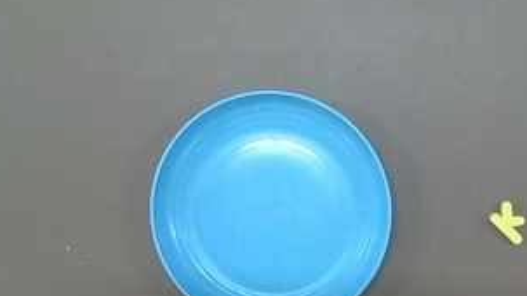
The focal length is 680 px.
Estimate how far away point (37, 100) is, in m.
0.57
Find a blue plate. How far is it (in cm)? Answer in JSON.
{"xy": [272, 211], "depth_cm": 56.7}
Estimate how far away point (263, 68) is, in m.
0.56
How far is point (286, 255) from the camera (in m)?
0.57
